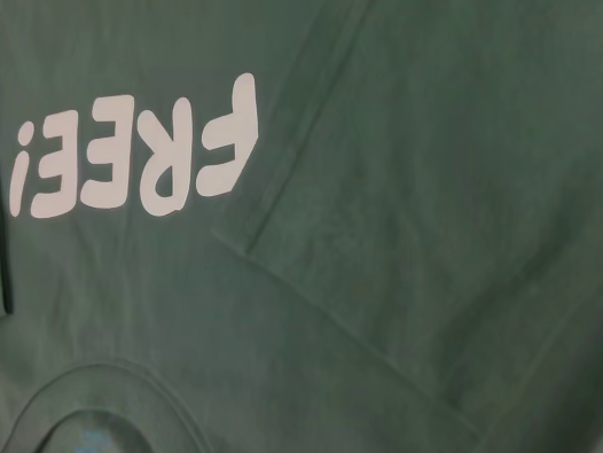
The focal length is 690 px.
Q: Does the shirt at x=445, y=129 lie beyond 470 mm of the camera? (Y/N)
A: N
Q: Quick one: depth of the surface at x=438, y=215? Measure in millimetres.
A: 222 mm
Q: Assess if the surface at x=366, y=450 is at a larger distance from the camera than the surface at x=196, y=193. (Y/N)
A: N
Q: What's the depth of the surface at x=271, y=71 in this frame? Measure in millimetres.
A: 274 mm
